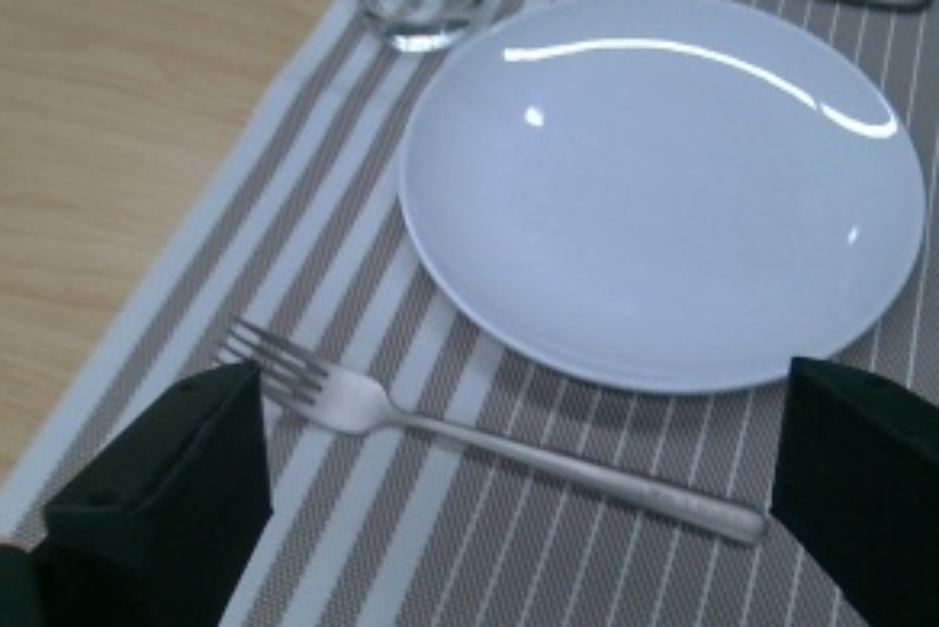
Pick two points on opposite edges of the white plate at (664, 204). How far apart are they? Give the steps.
True span ≈ 19.7 cm
Opposite edges: (403, 192), (921, 192)
Apparent span = 921 - 403 = 518 px
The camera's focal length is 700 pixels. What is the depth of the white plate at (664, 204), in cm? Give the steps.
Depth = focal length · true span / apparent span = 700 · 19.7 / 518 = 26.6 cm
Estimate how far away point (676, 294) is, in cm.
26.6
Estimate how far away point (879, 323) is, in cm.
25.8
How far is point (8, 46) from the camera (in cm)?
35.8
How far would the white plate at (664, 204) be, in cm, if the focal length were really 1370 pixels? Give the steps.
Depth = focal length · true span / apparent span = 1370 · 19.7 / 518 = 52.1 cm
